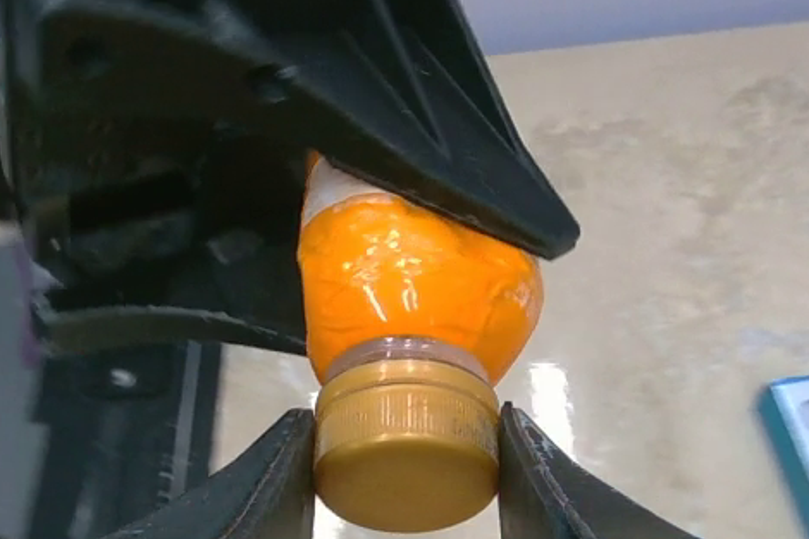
Of the gold-brown cap at column 407, row 426 and the bottle, which is physically wider?
=> the bottle
what move in the camera's directions, left/right, up/down and forward/back, gets the gold-brown cap at column 407, row 426 to where the bottle at column 422, row 305 is?
=> right: 0.003 m; up: 0.023 m; forward: 0.018 m
